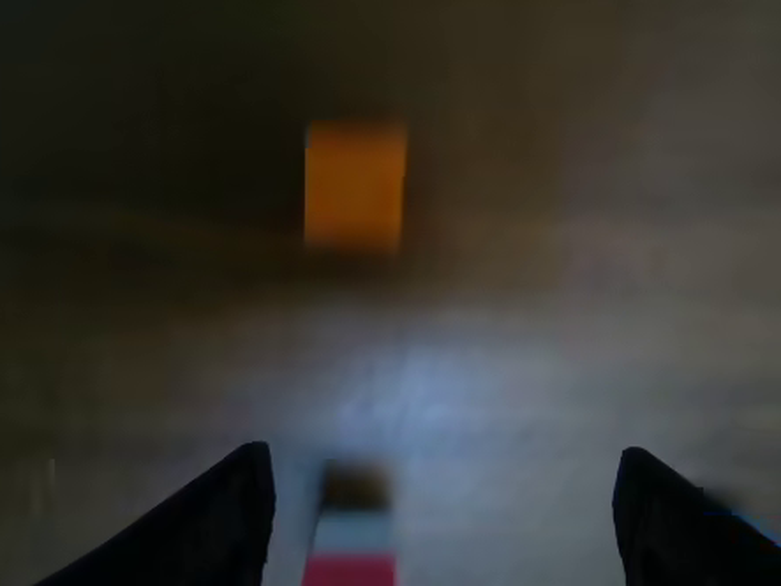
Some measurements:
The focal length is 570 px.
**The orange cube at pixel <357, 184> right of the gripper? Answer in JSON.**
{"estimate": false}

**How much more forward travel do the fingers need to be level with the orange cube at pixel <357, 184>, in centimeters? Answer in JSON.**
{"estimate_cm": 7}

